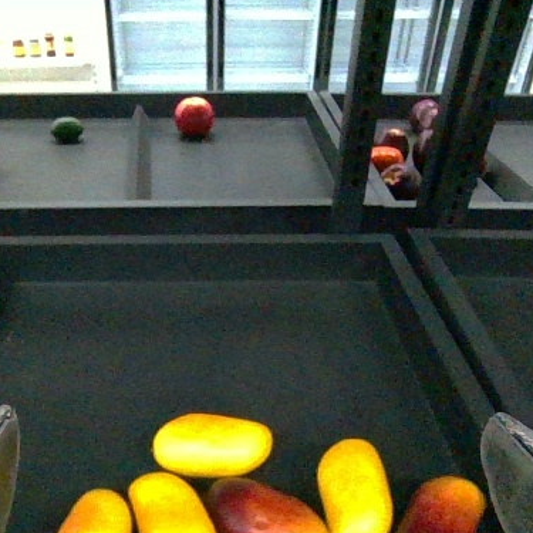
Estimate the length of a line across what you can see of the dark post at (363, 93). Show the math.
Real span ~ 5.1 cm
Edges: (345, 90), (380, 96)
Span in the image = sqrt((380 - 345)**2 + (96 - 90)**2) = 36 px
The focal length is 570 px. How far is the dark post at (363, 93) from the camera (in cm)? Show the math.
Distance from the camera = focal length * real span / span in the image = 570 * 5.1 / 36 = 80.8 cm
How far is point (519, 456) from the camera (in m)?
0.090
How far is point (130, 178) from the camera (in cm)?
118.8
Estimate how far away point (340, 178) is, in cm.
86.7
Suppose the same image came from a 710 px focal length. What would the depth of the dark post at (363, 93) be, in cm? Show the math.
Distance from the camera = focal length * real span / span in the image = 710 * 5.1 / 36 = 100.6 cm
